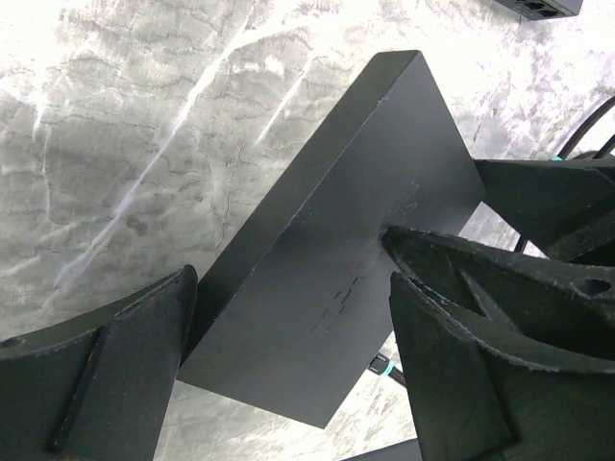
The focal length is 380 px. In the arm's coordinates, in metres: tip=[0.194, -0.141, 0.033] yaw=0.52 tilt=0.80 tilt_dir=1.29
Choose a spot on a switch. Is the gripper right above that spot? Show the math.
Switch: at (336, 250)
Going straight down, the gripper lands at: (291, 277)
Error right in the image: about 0.021 m
Error up in the image: about 0.007 m
Image right, in the arm's axes = (cos(yaw), sin(yaw)) = (cos(0.52), sin(0.52)) = (0.868, 0.497)
Image up, in the arm's axes = (-sin(yaw), cos(yaw)) = (-0.497, 0.868)
Move = error right * image right + error up * image up = 0.021 * (0.868, 0.497) + 0.007 * (-0.497, 0.868) = (0.015, 0.017) m
Target = tip + move = (0.194, -0.141) + (0.015, 0.017) = (0.209, -0.124) m
Distance to move = sqrt(0.015^2 + 0.017^2) = 0.023 m
Lined up (within 0.02 m)? 0.023 >= 0.02, so no
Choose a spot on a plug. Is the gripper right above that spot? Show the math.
Plug: at (381, 365)
Going straight down, the gripper lands at: (291, 277)
Error right in the image: about 0.082 m
Error up in the image: about -0.095 m
Image right, in the arm's axes = (cos(yaw), sin(yaw)) = (cos(0.52), sin(0.52)) = (0.868, 0.497)
Image up, in the arm's axes = (-sin(yaw), cos(yaw)) = (-0.497, 0.868)
Move = error right * image right + error up * image up = 0.082 * (0.868, 0.497) + (-0.095) * (-0.497, 0.868) = (0.118, -0.042) m
Target = tip + move = (0.194, -0.141) + (0.118, -0.042) = (0.312, -0.183) m
Distance to move = sqrt(0.118^2 + (-0.042)^2) = 0.125 m
Lined up (within 0.02 m)? 0.125 >= 0.02, so no
